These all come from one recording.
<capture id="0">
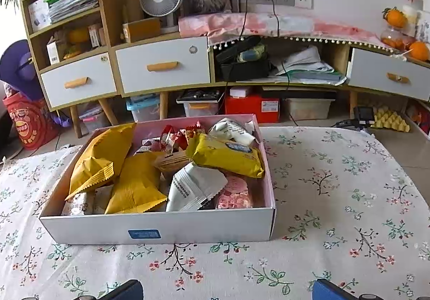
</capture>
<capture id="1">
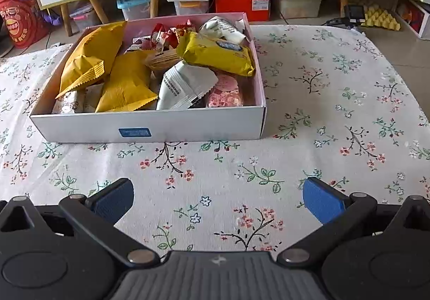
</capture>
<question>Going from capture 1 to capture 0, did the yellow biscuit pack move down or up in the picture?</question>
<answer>down</answer>
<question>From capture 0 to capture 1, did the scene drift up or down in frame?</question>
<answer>up</answer>
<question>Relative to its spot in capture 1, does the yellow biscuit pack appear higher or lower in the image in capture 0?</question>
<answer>lower</answer>
